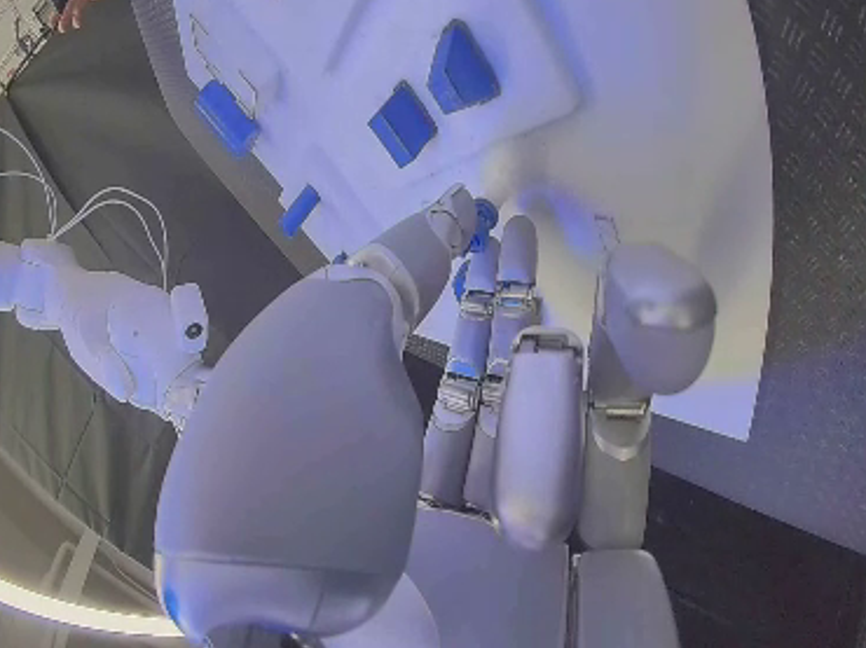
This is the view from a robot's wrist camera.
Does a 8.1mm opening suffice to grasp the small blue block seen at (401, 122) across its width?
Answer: nope
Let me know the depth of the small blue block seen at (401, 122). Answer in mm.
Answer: 116mm
